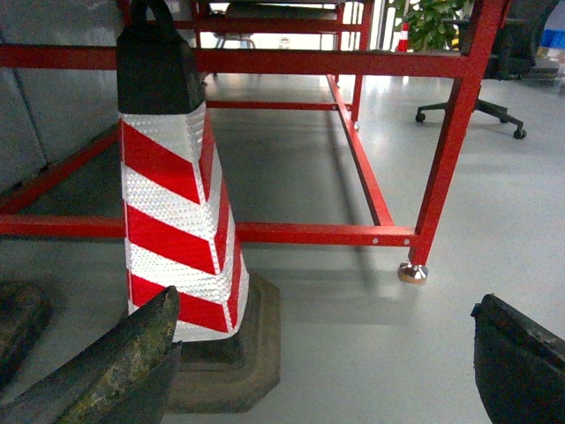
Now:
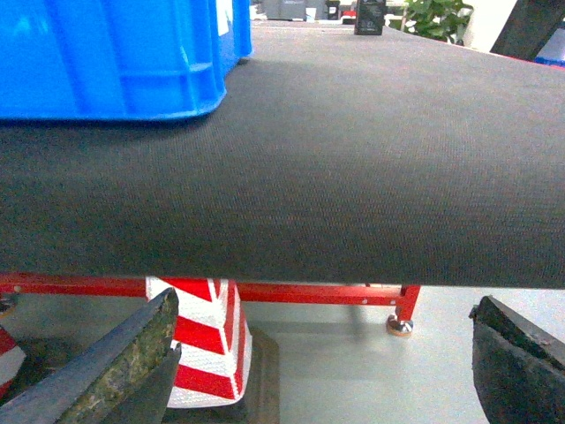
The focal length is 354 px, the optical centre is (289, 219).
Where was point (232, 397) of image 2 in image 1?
[225, 330]
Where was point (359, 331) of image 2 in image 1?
[367, 278]
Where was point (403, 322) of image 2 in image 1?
[416, 268]
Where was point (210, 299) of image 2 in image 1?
[197, 201]
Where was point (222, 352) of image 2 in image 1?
[213, 272]
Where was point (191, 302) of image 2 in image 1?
[174, 204]
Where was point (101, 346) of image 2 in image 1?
on the gripper
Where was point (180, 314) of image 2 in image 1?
[162, 219]
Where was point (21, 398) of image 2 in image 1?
on the gripper
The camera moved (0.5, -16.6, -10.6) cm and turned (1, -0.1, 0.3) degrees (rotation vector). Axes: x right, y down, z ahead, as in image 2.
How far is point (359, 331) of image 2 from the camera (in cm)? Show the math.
In image 1: (367, 278)
Lens distortion: small
Corrected for the turn = (367, 278) rotated by (-1, 0.1, -0.3) degrees = (368, 284)
Disparity in y = 284 − 331 = -47 px
Pixels from centre = 284 − 219 = 65 px
Depth = (focal length × move down − pixels from centre × move ahead) ÷ disparity = (354 × (-16.6) − 65 × (-10.6)) ÷ (-47) = (-5876.4 − (-689)) ÷ (-47) = -5187.4 ÷ (-47) = 110.4 cm
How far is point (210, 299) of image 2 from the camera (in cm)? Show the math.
In image 1: (197, 201)
Lens distortion: small
Corrected for the turn = (197, 201) rotated by (-1, 0.1, -0.3) degrees = (198, 208)
Disparity in y = 208 − 299 = -91 px
Pixels from centre = 208 − 219 = -11 px
Depth = (focal length × move down − pixels from centre × move ahead) ÷ disparity = (354 × (-16.6) − (-11) × (-10.6)) ÷ (-91) = (-5876.4 − 116.6) ÷ (-91) = -5993 ÷ (-91) = 65.9 cm
